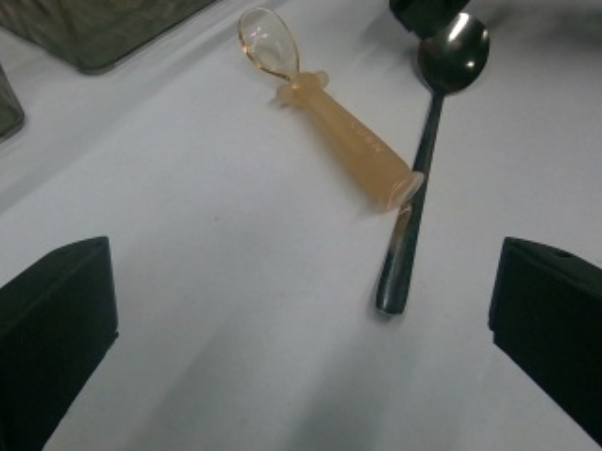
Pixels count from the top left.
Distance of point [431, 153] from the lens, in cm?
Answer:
19.5
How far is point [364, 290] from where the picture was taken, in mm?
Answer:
149
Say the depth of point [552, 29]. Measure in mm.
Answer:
282
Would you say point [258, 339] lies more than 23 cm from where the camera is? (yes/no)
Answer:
No.
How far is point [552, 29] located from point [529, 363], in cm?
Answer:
28.3
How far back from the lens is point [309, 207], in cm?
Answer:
16.7
